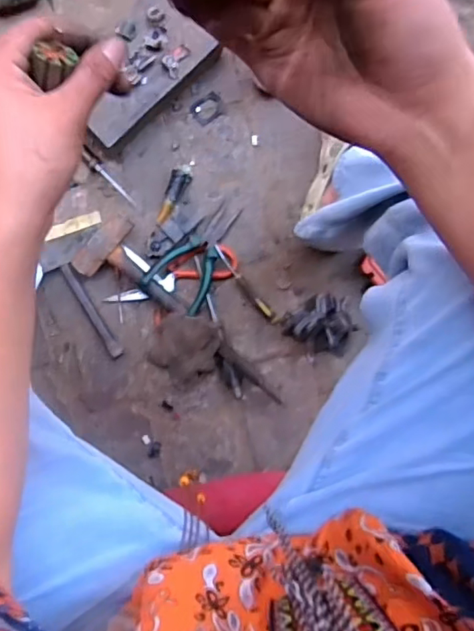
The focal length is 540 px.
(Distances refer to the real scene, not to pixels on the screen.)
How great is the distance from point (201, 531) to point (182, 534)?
24 mm

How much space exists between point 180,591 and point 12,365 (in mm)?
178

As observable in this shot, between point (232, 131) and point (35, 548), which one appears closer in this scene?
point (35, 548)

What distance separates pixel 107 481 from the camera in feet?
1.424

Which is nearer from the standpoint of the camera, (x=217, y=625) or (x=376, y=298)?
(x=217, y=625)

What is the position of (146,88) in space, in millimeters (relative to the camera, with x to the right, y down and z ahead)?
(-125, -306, 717)

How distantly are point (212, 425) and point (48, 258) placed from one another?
1.139ft

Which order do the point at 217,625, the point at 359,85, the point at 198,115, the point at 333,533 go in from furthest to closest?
the point at 198,115, the point at 333,533, the point at 217,625, the point at 359,85

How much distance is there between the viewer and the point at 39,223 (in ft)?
0.918

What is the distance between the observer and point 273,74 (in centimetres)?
28.6

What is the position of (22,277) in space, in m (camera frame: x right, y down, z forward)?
(-0.120, -0.021, 0.284)

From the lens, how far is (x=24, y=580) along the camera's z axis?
1.139 ft

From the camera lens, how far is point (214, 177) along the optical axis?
0.795 meters

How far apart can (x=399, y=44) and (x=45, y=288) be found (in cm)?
62.4

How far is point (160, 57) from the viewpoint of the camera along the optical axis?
713 mm

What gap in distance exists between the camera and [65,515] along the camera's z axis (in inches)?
15.18

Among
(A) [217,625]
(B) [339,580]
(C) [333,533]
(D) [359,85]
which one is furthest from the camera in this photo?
(C) [333,533]

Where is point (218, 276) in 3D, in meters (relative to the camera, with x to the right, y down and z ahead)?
(-0.031, -0.058, 0.798)

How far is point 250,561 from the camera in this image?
393 mm

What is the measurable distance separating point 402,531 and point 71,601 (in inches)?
9.82

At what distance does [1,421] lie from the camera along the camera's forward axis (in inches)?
11.51

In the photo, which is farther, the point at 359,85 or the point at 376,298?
the point at 376,298

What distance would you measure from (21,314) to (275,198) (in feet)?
1.864
